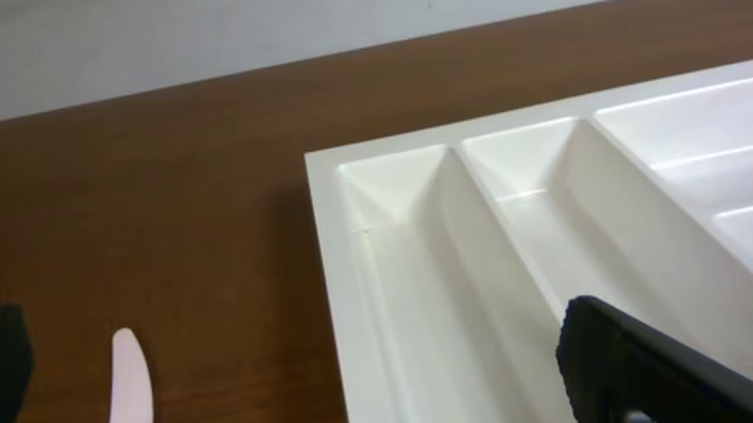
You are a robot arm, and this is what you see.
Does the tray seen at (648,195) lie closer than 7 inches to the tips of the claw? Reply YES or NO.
NO
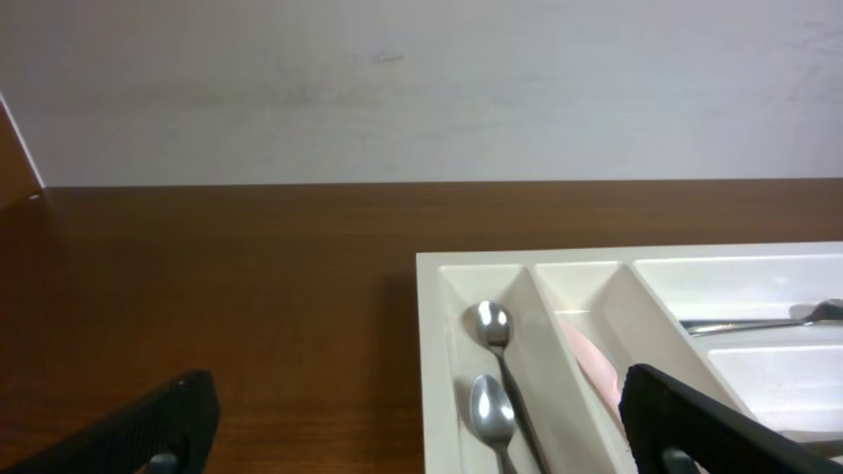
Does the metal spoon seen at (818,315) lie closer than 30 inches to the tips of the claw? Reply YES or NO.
YES
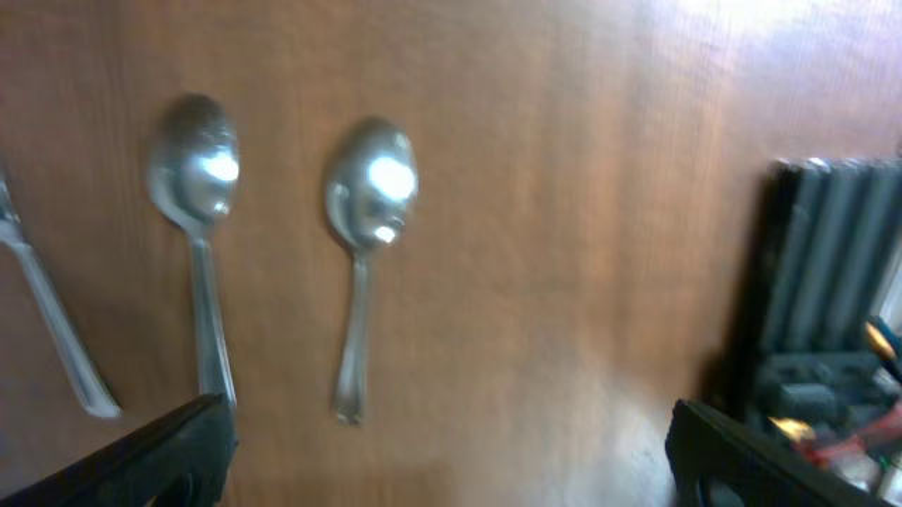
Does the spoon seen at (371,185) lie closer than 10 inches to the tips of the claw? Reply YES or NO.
YES
